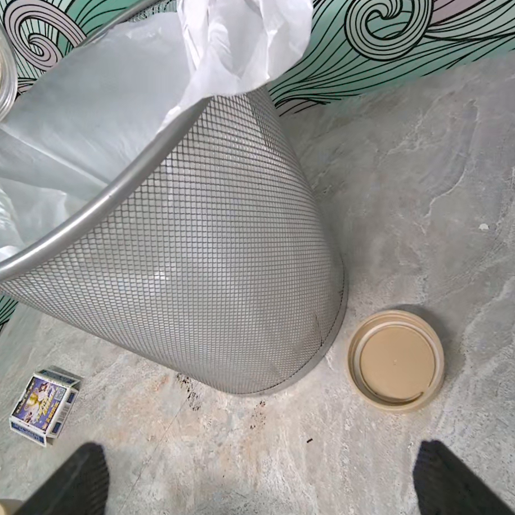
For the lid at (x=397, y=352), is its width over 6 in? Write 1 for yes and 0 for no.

0

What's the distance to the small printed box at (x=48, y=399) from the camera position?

Roughly 524 mm.

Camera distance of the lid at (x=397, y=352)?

Roughly 350 mm.

